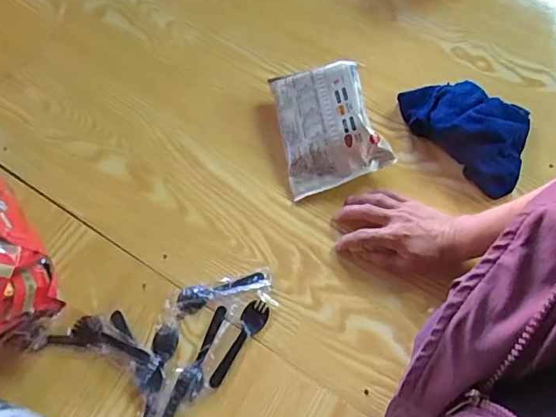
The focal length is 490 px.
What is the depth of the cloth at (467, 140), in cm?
69.2
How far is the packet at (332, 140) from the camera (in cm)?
69.0
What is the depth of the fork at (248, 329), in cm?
60.0
